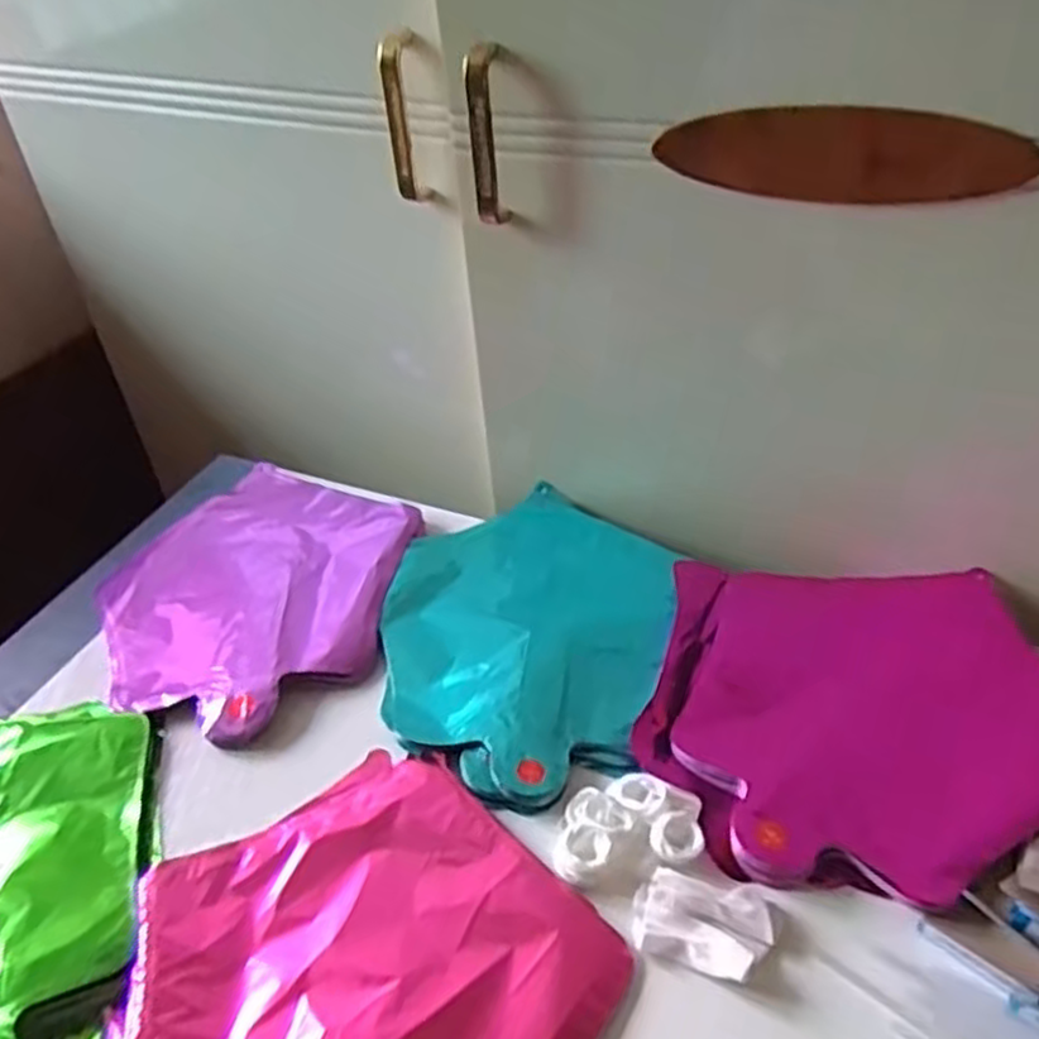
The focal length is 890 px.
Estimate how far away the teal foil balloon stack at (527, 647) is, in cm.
58.7
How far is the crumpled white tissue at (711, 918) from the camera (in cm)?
42.6
